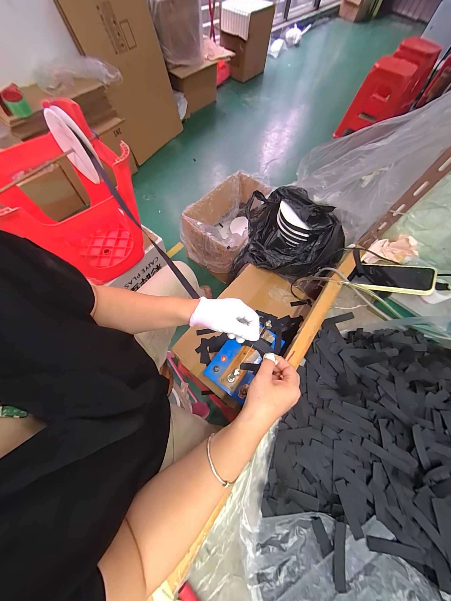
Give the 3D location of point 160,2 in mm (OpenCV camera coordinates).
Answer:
(-429, -1971, 1385)

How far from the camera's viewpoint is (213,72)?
191.3cm

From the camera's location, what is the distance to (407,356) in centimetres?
42.6

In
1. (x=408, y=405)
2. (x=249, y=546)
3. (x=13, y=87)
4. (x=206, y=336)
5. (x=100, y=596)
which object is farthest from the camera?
(x=13, y=87)

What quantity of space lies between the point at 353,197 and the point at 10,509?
2.773 ft

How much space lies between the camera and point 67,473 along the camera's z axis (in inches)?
6.83

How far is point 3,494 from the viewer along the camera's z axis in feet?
0.451

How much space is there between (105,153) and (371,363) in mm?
951

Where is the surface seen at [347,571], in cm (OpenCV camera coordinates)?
(16.9, 37.7, 29.1)

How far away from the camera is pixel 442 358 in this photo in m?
0.435

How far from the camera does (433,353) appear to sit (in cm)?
43.2

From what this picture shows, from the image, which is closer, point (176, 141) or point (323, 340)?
point (323, 340)

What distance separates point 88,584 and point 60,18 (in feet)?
6.639

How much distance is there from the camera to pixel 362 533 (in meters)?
0.306

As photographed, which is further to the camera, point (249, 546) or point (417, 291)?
point (417, 291)

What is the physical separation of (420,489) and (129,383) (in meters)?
0.460

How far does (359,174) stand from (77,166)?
85.6 cm

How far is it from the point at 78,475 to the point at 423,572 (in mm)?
467

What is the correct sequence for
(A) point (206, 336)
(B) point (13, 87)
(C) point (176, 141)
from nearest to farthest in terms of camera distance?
(A) point (206, 336) < (B) point (13, 87) < (C) point (176, 141)

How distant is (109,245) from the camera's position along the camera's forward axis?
93.4 cm

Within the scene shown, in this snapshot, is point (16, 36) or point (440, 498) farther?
point (16, 36)

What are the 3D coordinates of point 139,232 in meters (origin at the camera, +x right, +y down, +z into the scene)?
(-0.357, -0.282, 0.872)

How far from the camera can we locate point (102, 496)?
0.670ft
